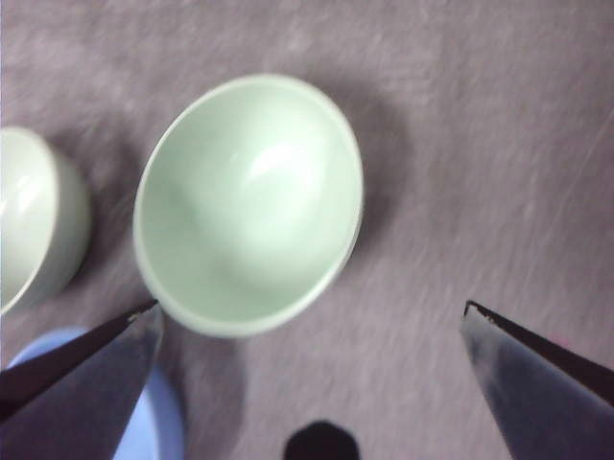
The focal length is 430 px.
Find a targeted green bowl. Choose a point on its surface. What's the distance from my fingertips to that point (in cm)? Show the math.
Where the fingertips would meet: at (314, 311), depth ≈ 13.4 cm
Targeted green bowl: at (250, 205), depth ≈ 28.6 cm
Ahead = object depth - fingertip depth = 28.6 - 13.4 = 15.2 cm
Right of the fingertips ≈ -4.2 cm
Down from the fingertips ≈ -4.1 cm
Straight-line distance = √(ahead² + right² + down²) = √(15.2² + (-4.2)² + (-4.1)²) = 16.3 cm
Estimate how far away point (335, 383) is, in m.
0.25
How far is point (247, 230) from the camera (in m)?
0.28
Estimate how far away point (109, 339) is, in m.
0.10
